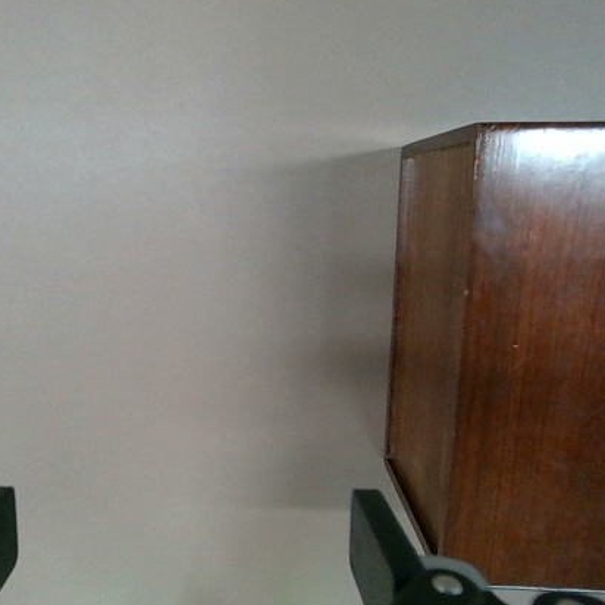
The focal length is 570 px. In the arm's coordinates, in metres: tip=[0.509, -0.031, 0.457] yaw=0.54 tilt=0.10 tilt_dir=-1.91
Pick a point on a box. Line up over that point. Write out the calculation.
Box: pixel (551, 356)
Where the gripper would land: (243, 296)
Error right in the image ≈ 0.223 m
Error up in the image ≈ -0.015 m
Image right, in the arm's axes = (cos(yaw), sin(yaw)) = (cos(0.54), sin(0.54)) = (0.858, 0.514)
Image up, in the arm's axes = (-sin(yaw), cos(yaw)) = (-0.514, 0.858)
Move = error right × image right + error up × image up = 0.223 × (0.858, 0.514) + (-0.015) × (-0.514, 0.858) = (0.199, 0.102) m
Target = tip + move = (0.509, -0.031) + (0.199, 0.102) = (0.708, 0.071) m
Distance to move = √(0.199² + 0.102²) = 0.224 m
Lined up before the move (within 0.02 m)? 0.224 ≥ 0.02, so no
